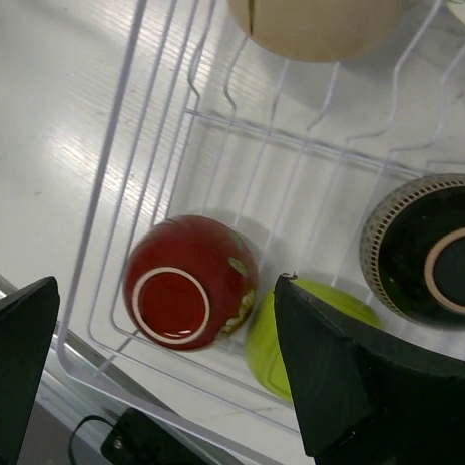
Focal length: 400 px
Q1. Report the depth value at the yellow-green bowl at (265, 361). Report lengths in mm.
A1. 303

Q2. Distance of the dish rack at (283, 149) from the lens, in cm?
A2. 33

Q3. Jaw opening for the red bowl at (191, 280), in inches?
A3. 4

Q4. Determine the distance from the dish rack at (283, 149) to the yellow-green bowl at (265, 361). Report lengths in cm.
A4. 17

